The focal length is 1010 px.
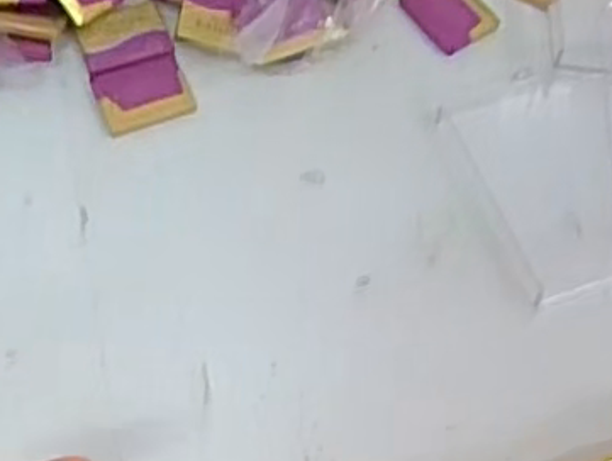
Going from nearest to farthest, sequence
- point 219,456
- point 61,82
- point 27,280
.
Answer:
point 219,456 → point 27,280 → point 61,82

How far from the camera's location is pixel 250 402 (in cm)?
38.7

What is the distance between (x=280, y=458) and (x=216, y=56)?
0.19 meters

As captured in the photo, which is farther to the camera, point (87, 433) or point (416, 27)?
point (416, 27)

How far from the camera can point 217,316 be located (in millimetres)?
407

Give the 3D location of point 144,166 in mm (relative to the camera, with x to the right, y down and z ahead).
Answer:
(-69, -27, 442)

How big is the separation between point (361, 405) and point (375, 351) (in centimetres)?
2.3

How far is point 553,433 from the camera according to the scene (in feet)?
1.25

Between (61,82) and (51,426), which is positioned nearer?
(51,426)

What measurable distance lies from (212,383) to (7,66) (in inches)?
6.85

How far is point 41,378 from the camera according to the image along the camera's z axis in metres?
0.39

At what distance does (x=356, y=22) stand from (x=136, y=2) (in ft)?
0.34

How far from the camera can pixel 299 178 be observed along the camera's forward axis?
0.44m

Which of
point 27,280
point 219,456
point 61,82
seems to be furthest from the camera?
point 61,82

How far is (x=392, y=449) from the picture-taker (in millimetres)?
379

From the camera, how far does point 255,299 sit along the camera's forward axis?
1.349 feet

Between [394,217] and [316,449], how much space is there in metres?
0.11

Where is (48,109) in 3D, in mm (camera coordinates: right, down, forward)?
(-113, -53, 451)

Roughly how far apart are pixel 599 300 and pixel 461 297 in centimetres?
5.7

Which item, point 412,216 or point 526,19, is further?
point 526,19

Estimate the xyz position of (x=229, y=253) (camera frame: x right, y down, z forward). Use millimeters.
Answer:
(-32, 10, 422)

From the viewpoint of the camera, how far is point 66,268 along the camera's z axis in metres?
0.41

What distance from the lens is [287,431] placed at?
15.02 inches
